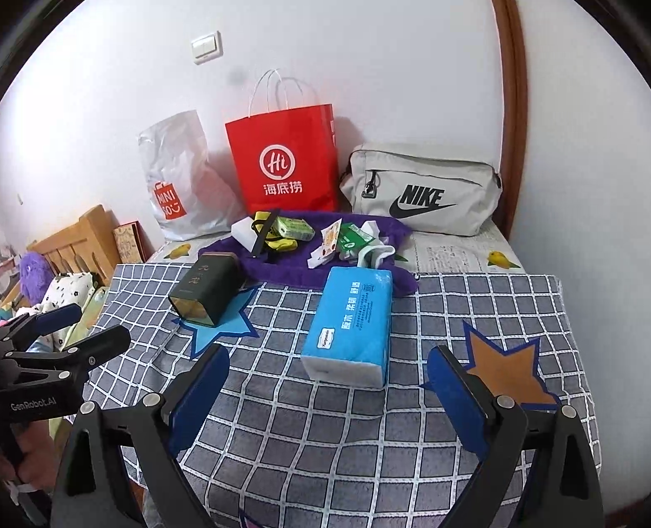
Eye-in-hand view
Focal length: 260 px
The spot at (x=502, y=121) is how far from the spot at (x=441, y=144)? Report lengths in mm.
The distance is about 211 mm.
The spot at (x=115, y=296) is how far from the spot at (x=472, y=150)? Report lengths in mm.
The distance is about 1005 mm.
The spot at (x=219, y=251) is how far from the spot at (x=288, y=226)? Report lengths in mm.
The distance is about 148 mm.
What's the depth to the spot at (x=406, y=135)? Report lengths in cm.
The spot at (x=406, y=135) sits about 58.8 cm away.
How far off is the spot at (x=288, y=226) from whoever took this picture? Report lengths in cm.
About 49.2 cm.
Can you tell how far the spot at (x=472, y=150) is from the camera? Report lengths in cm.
Looks like 57.8 cm.
